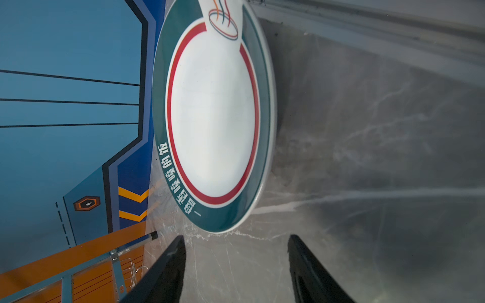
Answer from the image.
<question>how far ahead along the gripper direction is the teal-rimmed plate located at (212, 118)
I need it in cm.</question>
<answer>10.3</answer>
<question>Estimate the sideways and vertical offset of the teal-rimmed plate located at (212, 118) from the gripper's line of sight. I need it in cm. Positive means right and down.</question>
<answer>(-2.2, -3.5)</answer>
